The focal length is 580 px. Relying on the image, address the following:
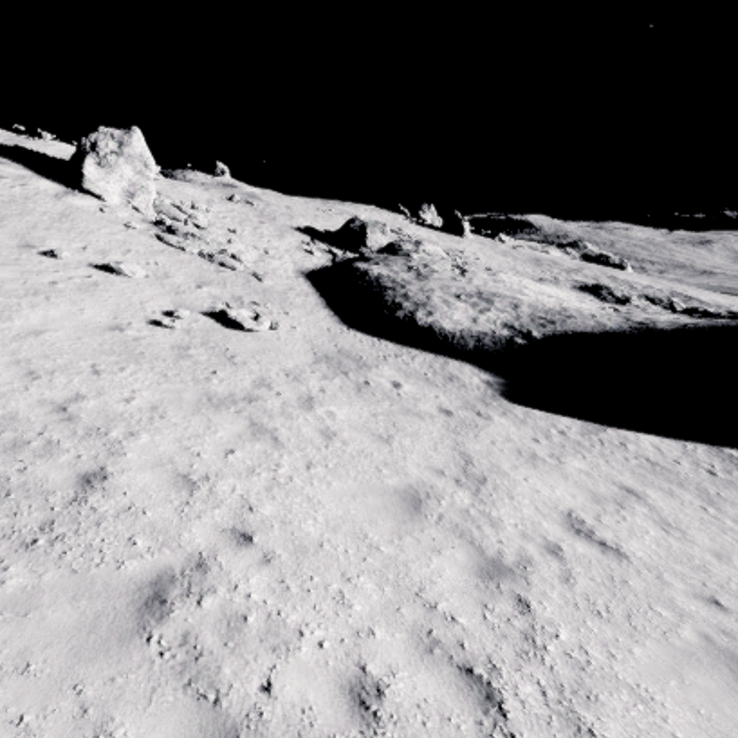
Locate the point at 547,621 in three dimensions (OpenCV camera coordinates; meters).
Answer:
(1.88, 2.67, 5.95)

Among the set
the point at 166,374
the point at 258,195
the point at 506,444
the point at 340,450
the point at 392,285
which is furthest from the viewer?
the point at 258,195

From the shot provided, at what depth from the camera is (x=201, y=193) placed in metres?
32.9

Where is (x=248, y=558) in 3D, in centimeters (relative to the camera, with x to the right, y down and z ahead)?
(-124, 196, 584)

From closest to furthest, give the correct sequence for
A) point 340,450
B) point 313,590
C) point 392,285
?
point 313,590
point 340,450
point 392,285

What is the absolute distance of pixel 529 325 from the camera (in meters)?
20.7

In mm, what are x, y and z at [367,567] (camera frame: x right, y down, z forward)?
(-17, 2175, 6199)

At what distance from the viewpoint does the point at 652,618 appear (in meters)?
6.48

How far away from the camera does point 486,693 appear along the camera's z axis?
4.71 meters

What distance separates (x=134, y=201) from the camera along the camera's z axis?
80.2 ft

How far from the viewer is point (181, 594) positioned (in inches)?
199

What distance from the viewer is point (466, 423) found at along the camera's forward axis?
1282cm

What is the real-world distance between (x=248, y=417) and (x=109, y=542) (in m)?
4.36

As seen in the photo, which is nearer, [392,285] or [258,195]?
[392,285]

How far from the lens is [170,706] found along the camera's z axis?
12.8ft

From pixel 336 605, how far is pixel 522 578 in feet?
8.24

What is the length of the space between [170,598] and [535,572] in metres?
4.28

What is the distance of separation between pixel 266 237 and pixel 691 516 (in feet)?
77.8

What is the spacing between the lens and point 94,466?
7015 mm

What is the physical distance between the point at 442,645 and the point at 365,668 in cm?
88

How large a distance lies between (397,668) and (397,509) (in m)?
3.05

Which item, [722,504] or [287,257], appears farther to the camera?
[287,257]
